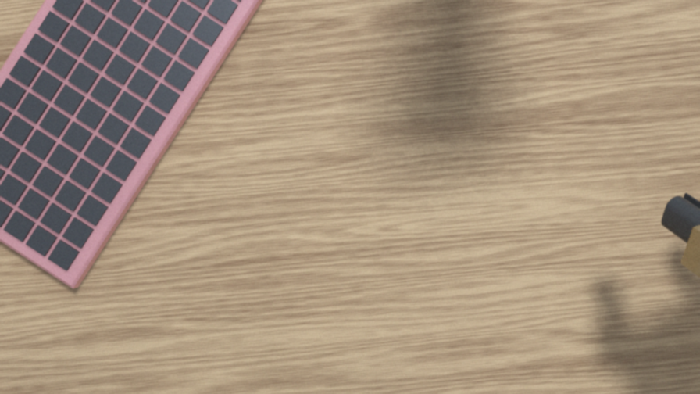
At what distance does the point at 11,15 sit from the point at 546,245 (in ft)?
1.401

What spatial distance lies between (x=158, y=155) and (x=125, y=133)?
0.093ft

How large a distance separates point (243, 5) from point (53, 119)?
158 millimetres

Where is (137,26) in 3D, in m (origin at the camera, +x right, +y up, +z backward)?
(-0.151, 0.121, -0.530)

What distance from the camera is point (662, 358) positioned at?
0.537m

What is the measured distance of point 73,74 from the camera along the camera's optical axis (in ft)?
1.742

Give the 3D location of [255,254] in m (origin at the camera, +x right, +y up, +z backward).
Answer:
(-0.069, -0.042, -0.544)

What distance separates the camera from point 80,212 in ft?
1.739

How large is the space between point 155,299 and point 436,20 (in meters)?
0.288

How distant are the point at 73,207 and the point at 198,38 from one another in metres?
0.149

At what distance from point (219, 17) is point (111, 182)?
14.0 centimetres

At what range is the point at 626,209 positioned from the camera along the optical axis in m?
0.539

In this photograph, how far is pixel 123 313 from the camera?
546mm

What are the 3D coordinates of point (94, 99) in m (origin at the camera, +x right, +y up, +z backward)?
(-0.183, 0.070, -0.534)

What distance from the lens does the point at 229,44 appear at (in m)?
0.533

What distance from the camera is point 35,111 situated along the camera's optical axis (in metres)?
0.531

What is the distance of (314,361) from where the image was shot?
1.780 ft

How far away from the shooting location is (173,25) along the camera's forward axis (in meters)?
0.533
